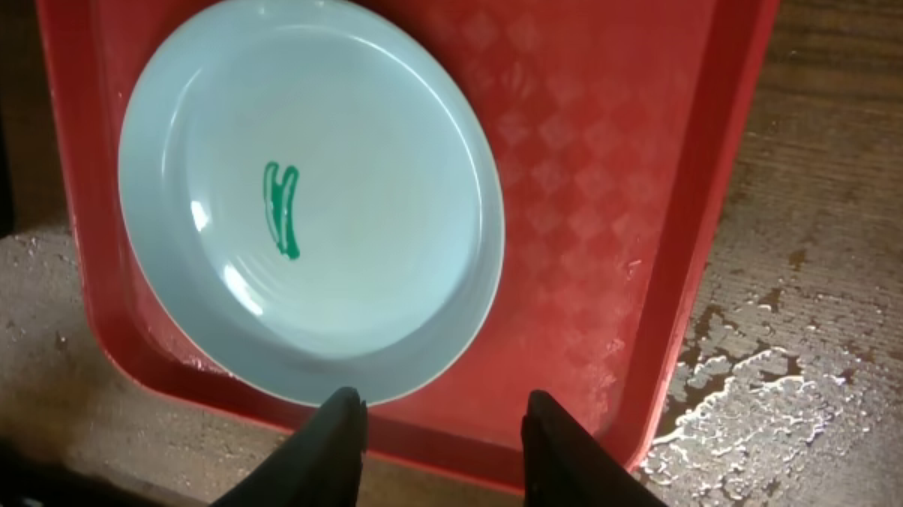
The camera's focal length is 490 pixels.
the tray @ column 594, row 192 lateral side relative to the gripper:
Right.
horizontal and vertical fingertip correction for the pale blue plate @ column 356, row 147:
Left by 4 centimetres and up by 2 centimetres.
measured depth of the pale blue plate:
22 centimetres.
fingertips to the tray along approach axis:
12 centimetres.
